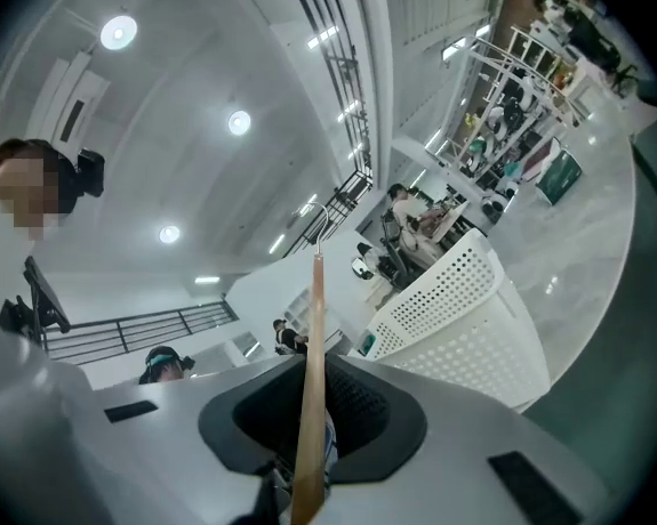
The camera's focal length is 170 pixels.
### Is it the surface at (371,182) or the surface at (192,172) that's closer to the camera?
The surface at (192,172).

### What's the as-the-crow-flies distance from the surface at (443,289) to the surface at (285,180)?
7.24m.

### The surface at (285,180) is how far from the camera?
6.47m.

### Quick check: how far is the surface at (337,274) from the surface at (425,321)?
3.42m.

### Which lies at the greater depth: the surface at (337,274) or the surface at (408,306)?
The surface at (337,274).

